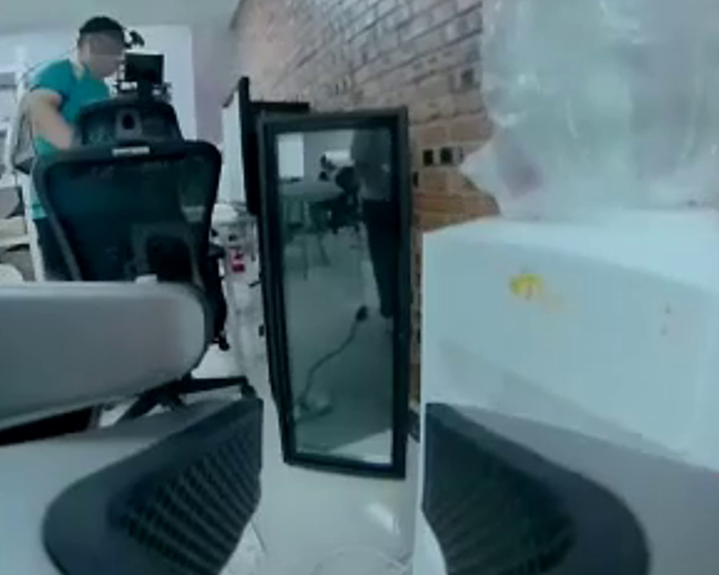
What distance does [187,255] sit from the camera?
1076mm

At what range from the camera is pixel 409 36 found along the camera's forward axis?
87.5cm

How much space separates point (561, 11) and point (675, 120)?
0.114 m

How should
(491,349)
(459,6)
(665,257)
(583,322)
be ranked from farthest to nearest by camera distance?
(459,6) → (491,349) → (583,322) → (665,257)

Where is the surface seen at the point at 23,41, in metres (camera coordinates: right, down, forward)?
(-2.821, -1.943, 2.043)

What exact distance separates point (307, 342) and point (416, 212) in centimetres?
46.7

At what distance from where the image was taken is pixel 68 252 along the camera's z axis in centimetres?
86.1

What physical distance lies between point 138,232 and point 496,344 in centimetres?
100.4

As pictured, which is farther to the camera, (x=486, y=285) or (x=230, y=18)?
(x=230, y=18)

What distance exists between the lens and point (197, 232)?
3.495ft

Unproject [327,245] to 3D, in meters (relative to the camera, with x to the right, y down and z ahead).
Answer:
(-0.079, -0.102, 0.912)

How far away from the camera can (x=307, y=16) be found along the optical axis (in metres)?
1.412

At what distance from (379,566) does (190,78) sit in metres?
3.731

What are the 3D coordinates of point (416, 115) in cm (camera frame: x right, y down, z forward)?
(15.8, -45.7, 93.7)

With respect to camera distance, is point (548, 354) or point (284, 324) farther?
point (284, 324)

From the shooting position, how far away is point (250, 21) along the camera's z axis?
2.274 metres

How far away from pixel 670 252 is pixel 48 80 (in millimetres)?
1679

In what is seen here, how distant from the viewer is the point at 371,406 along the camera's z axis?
1023 millimetres

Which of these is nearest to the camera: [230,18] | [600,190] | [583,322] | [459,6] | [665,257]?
[665,257]

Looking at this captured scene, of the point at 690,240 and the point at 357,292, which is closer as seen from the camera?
the point at 690,240

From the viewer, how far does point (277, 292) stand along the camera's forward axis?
3.215ft

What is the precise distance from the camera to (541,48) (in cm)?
23.9

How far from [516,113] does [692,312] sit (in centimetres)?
21.1
